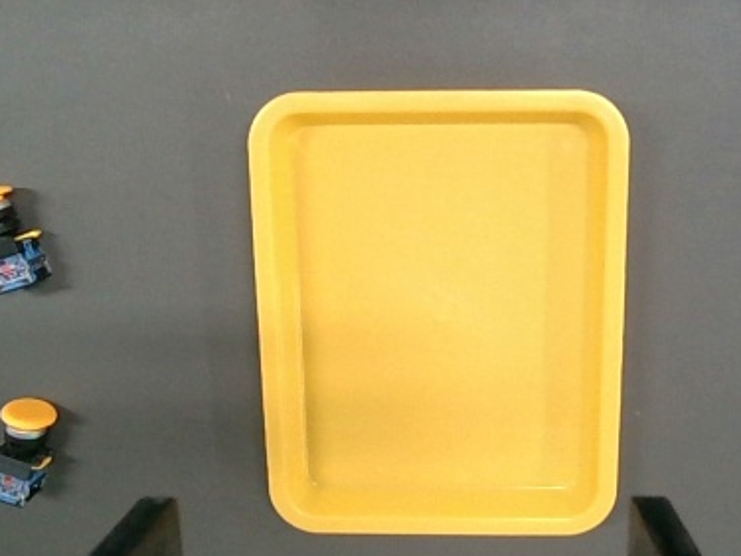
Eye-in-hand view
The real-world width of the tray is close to 26 cm.
